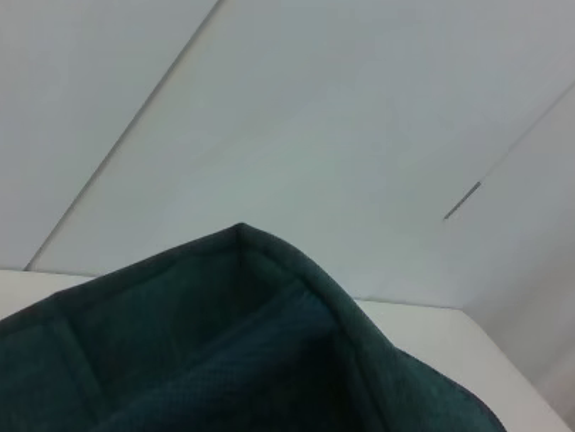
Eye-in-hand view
Operator: Report the depth value at the spot at pixel [257, 220].
(A) 1.635 metres
(B) 0.344 metres
(C) 0.973 metres
(D) 0.579 metres
Robot: D
Operator: How big is the depth gap between the spot at pixel [452, 70] and the spot at pixel [16, 91]?
(A) 0.836 metres
(B) 0.315 metres
(C) 0.513 metres
(D) 0.194 metres
Robot: D
Operator: Between the spot at pixel [459, 282] and the spot at pixel [547, 73], which is at greater depth?
(A) the spot at pixel [459, 282]
(B) the spot at pixel [547, 73]
Robot: A
Operator: Quick one: depth of the spot at pixel [352, 74]?
(A) 0.262 metres
(B) 0.517 metres
Robot: B
Operator: How far from the spot at pixel [257, 220] is the spot at pixel [322, 121]?
(A) 0.086 metres
(B) 0.062 metres
(C) 0.044 metres
(D) 0.031 metres
Robot: A
